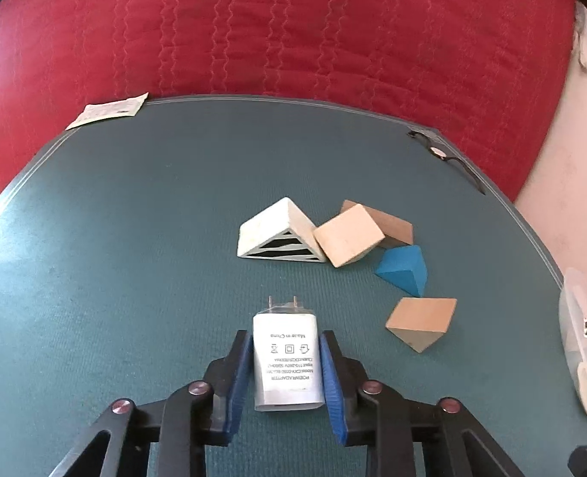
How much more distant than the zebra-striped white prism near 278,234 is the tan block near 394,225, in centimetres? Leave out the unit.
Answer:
3.8
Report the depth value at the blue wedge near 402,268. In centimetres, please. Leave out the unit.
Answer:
16.1
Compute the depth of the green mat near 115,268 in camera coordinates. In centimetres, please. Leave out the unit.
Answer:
14.3
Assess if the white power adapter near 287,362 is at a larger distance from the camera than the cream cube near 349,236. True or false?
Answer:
False
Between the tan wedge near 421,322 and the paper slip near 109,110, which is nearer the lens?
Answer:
tan wedge
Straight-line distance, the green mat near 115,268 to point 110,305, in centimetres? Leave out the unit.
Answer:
2.9
